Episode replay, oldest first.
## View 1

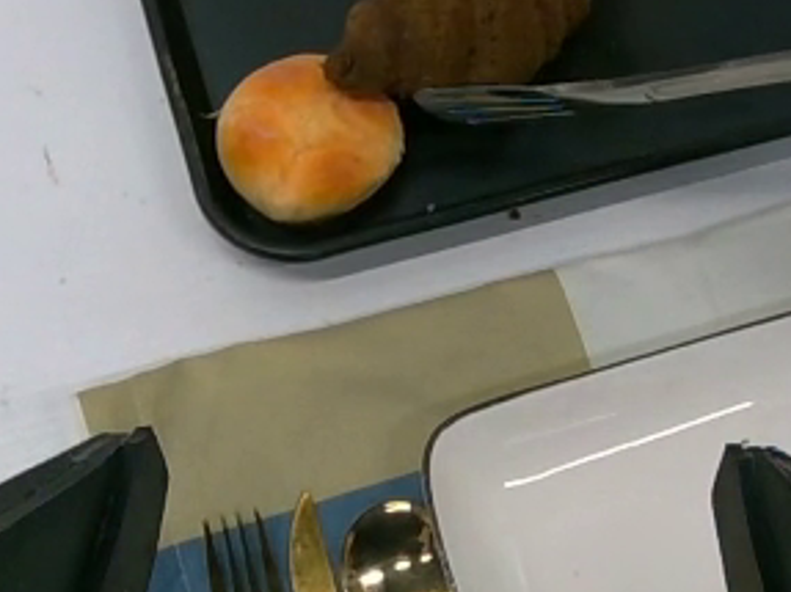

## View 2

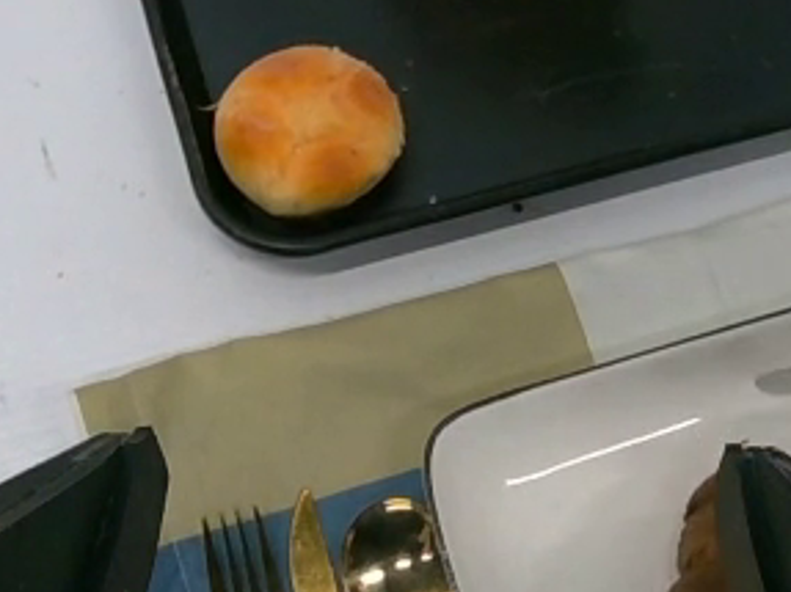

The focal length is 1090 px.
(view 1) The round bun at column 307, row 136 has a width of 64 millimetres.
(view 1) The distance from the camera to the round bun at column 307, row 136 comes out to 389 millimetres.
